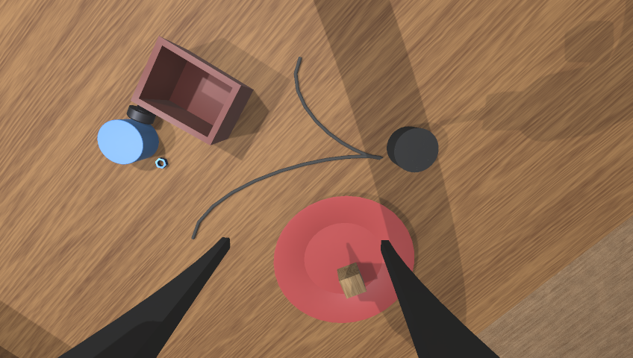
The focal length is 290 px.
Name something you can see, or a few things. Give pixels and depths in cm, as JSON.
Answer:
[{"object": "plate", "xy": [334, 247], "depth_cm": 42.3}, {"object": "cylinder", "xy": [413, 148], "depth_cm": 35.7}, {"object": "nut", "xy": [160, 165], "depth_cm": 38.9}, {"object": "bolt", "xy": [140, 115], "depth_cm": 34.8}, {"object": "bin", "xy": [190, 92], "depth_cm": 36.7}, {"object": "cube", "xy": [351, 280], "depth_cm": 40.2}]

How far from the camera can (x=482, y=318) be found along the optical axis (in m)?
0.464

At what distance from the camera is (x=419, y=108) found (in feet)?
1.250

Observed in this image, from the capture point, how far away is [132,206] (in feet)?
1.331

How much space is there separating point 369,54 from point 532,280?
427mm

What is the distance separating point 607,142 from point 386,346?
1.461ft

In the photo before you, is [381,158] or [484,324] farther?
[484,324]

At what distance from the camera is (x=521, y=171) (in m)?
0.405

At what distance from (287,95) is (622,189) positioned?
500 mm

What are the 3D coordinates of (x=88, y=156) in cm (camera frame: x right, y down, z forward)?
(-31.0, -3.1, 38.7)

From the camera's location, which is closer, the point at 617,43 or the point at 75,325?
the point at 617,43

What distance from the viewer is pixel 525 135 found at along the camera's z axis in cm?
39.3

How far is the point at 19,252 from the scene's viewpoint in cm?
41.9

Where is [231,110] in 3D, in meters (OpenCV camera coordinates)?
(-0.096, -0.078, 0.322)

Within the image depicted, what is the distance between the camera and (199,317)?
17.79 inches

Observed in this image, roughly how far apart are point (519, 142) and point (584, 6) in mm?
177

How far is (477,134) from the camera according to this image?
39.1 centimetres

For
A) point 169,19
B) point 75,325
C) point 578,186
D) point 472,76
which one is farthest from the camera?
point 75,325
